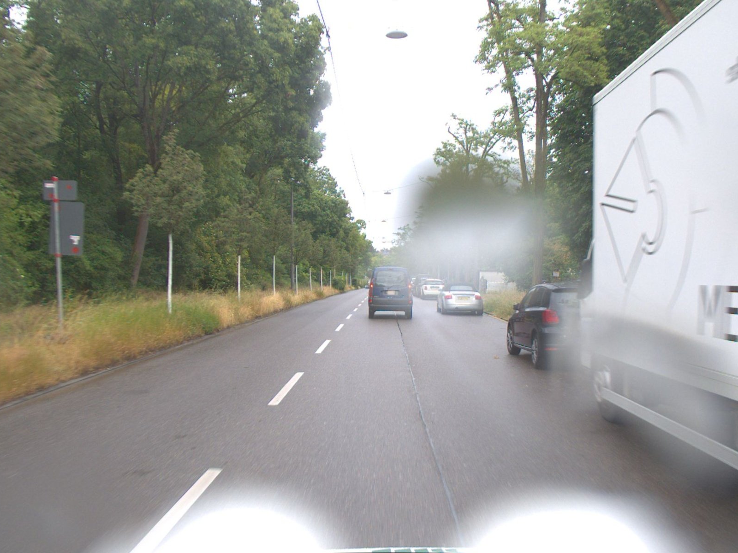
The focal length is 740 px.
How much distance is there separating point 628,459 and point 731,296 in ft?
7.26

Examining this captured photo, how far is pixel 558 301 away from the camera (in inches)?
492

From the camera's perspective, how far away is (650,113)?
6.21 m

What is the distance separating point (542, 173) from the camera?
27463mm

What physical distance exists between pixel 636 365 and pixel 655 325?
2.83ft

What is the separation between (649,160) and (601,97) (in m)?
1.53

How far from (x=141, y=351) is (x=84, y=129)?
28024mm

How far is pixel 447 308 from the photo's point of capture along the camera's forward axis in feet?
104

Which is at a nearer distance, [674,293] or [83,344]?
[674,293]

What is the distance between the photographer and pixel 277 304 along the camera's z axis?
32821mm

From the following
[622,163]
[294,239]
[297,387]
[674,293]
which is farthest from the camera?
[294,239]

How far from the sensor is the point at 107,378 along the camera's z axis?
12.3m

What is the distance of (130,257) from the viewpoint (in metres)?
40.1

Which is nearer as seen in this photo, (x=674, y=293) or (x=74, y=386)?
(x=674, y=293)

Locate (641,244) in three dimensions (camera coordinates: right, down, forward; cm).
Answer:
(236, -26, 639)

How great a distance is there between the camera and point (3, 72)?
9.68 meters

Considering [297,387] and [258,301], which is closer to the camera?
[297,387]

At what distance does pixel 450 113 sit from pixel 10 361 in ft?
146

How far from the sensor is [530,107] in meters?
30.8

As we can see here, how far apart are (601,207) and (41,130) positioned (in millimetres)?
7912

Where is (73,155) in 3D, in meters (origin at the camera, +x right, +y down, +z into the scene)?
(-15.24, -5.97, 38.89)

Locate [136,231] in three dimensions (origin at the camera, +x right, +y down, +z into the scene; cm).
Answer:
(-1351, -250, 4383)

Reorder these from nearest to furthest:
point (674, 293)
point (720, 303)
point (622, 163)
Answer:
point (720, 303), point (674, 293), point (622, 163)
